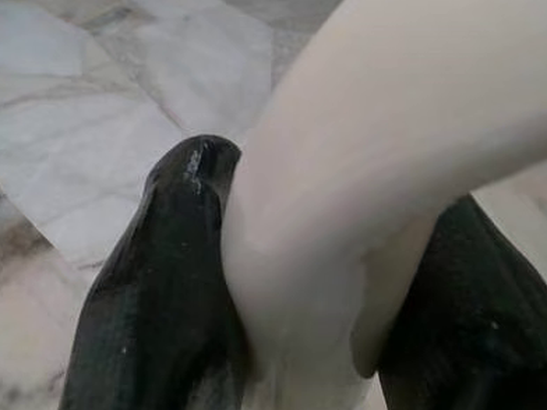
Which is nearer to the camera, would you say: the surface at column 424, row 50 or the surface at column 16, row 406? surface at column 424, row 50
What's the depth to the surface at column 342, row 373 (cm)? Digits only. 7.6
If I'm looking through this camera, how far away is the surface at column 137, row 141 (cm)? Digits only. 107.1
how far away is the surface at column 7, row 176 from the surface at column 137, row 141
Report lengths in cm. Digits only. 24.6
From the camera, how far is the surface at column 39, row 248 (cm)? Digits only. 88.0
how far away is the surface at column 7, row 176 from the camera in this shot
Report lengths in cm. Digits only. 95.2
Range to the surface at column 73, row 190 (cm)? Digits only. 96.4
Estimate how far the surface at column 16, row 406 lies from the surface at column 424, row 50 in the physical scene. Report lengths in cm. Digits only. 80.6
